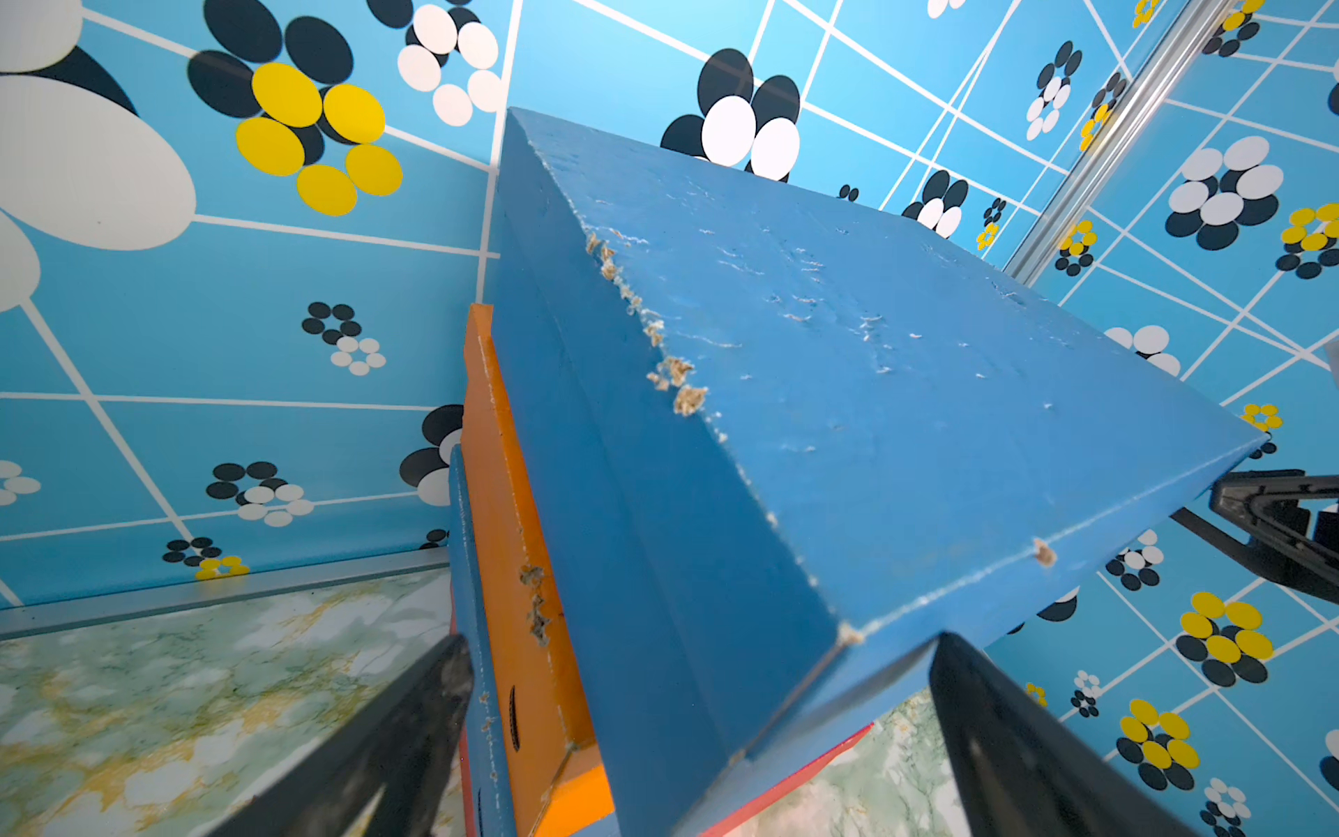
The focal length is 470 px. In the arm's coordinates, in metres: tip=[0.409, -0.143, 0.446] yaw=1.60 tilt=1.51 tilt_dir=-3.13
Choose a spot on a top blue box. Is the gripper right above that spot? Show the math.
Top blue box: at (839, 455)
Spot straight below the gripper: (636, 756)
Offset right in the picture ≈ 0.023 m
Offset up in the picture ≈ 0.031 m
Picture right, in the arm's axes = (cos(yaw), sin(yaw)) = (cos(1.60), sin(1.60)) = (-0.029, 1.000)
Picture up, in the arm's axes = (-sin(yaw), cos(yaw)) = (-1.000, -0.029)
Move = offset right · picture right + offset up · picture up = 0.023 · (-0.029, 1.000) + 0.031 · (-1.000, -0.029) = (-0.032, 0.022) m
Target = tip + move = (0.409, -0.143) + (-0.032, 0.022) = (0.377, -0.121) m
Length of the move = √((-0.032)² + 0.022²) = 0.039 m
Lined up (within 0.02 m)? 0.039 ≥ 0.02, so no
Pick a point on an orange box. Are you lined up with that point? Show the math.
Orange box: at (560, 786)
Spot straight below the gripper: (636, 756)
Offset right in the picture ≈ -0.009 m
Offset up in the picture ≈ 0.018 m, after correcting for the viewing angle (in raw pixels, the point is below the landing spot)
Picture right, in the arm's axes = (cos(yaw), sin(yaw)) = (cos(1.60), sin(1.60)) = (-0.029, 1.000)
Picture up, in the arm's axes = (-sin(yaw), cos(yaw)) = (-1.000, -0.029)
Move = offset right · picture right + offset up · picture up = -0.009 · (-0.029, 1.000) + 0.018 · (-1.000, -0.029) = (-0.018, -0.010) m
Target = tip + move = (0.409, -0.143) + (-0.018, -0.010) = (0.391, -0.153) m
Length of the move = √((-0.018)² + (-0.010)²) = 0.021 m
Lined up (within 0.02 m)? 0.021 ≥ 0.02, so no
